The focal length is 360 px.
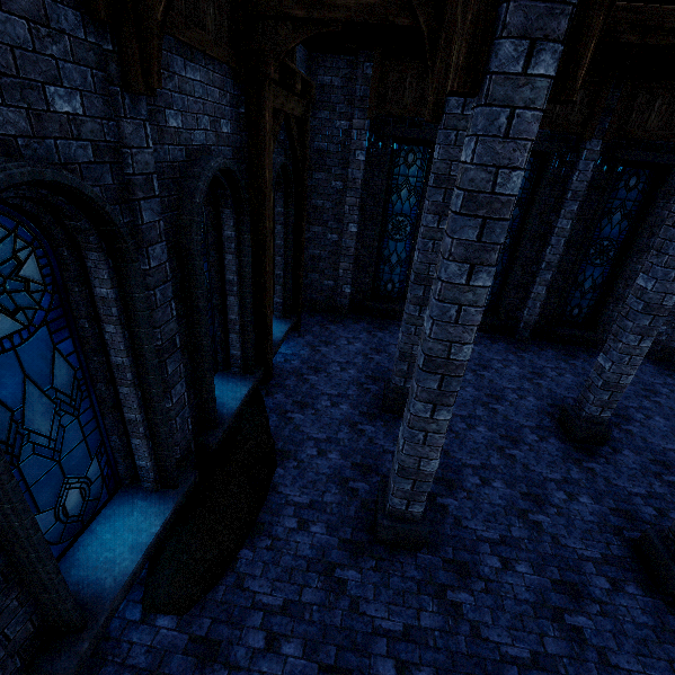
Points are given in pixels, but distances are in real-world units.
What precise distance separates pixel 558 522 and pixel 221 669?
5.28m

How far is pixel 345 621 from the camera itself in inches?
169

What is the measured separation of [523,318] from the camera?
37.5 feet

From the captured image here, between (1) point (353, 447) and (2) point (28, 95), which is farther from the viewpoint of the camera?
(1) point (353, 447)

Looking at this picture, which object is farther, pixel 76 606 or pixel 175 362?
pixel 175 362

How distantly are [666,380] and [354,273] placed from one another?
383 inches

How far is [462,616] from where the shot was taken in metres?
4.44

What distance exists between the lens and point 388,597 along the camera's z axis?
4573mm

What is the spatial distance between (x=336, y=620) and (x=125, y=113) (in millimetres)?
5944

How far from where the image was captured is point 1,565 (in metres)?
2.88

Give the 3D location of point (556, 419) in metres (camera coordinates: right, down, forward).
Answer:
(5.05, 1.90, 8.22)

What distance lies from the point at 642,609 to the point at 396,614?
338cm

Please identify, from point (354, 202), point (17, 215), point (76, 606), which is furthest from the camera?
point (354, 202)

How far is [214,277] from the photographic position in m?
6.64

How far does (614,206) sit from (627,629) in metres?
10.2

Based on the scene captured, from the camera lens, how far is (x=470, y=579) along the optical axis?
4.86 m

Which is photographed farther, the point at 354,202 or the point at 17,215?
the point at 354,202

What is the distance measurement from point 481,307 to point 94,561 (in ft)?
16.6

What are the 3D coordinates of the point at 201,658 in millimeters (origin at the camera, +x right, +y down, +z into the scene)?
(-1488, 3513, 3878)

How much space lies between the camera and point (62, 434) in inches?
150

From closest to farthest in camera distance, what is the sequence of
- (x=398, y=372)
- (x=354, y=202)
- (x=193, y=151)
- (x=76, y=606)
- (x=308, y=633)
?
(x=76, y=606) → (x=308, y=633) → (x=193, y=151) → (x=398, y=372) → (x=354, y=202)

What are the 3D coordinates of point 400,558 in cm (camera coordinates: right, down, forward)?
(90, 314, 504)

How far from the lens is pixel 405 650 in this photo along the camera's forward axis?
408 cm
